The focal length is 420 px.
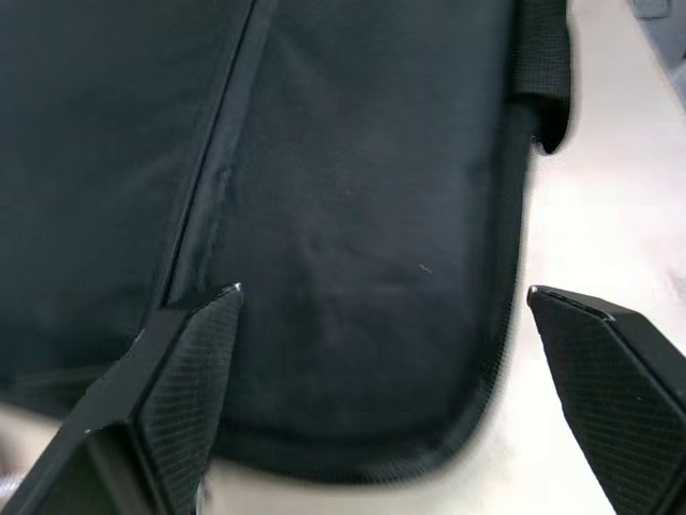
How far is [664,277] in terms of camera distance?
131mm

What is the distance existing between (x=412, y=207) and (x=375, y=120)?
0.119 feet

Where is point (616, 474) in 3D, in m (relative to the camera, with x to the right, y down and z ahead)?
(0.047, 0.037, 0.071)

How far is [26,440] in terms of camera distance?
0.381 ft

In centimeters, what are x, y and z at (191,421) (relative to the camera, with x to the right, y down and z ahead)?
(-2.5, 2.7, 7.0)

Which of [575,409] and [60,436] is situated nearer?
[60,436]

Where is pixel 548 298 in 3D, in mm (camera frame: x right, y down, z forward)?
(45, 9, 93)

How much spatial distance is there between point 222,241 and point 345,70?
77 millimetres

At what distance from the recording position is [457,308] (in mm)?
113

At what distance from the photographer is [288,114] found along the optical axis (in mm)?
143

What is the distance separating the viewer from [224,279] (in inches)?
4.65

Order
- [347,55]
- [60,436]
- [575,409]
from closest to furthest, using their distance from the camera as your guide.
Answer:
[60,436]
[575,409]
[347,55]

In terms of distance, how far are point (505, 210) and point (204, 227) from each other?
9.2 cm

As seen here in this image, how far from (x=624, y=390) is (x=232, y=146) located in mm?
121

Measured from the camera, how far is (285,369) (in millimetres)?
106

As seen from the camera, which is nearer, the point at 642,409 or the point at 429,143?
the point at 642,409

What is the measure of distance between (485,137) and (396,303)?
0.071 metres

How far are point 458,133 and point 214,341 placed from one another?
4.15 inches

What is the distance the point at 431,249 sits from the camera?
120 millimetres

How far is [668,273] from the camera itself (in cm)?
13.1

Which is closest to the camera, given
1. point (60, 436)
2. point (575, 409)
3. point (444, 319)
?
point (60, 436)

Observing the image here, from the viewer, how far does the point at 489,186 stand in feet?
0.443
